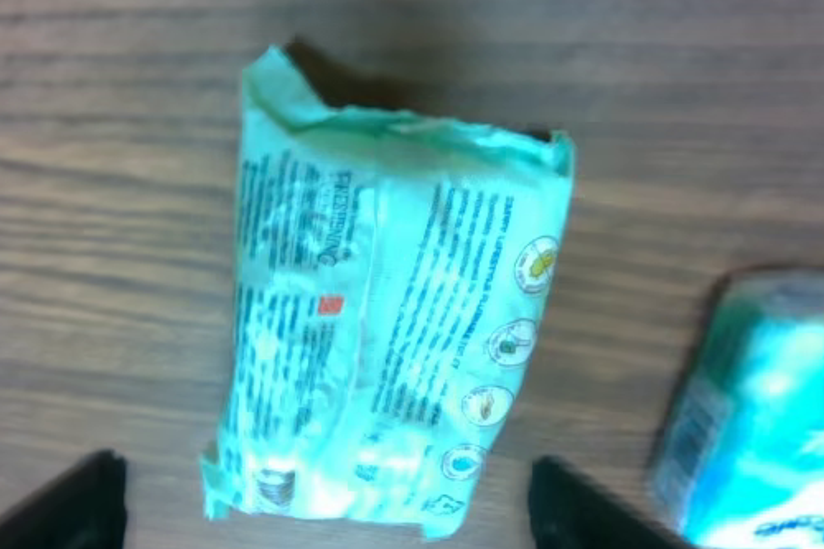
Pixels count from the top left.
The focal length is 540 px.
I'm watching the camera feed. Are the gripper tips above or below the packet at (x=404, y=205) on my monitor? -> below
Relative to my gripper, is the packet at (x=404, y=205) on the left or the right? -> right
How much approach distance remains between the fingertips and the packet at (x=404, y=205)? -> about 2.4 centimeters
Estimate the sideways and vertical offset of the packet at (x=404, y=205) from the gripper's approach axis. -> 1.1 centimeters to the right, 4.4 centimeters up
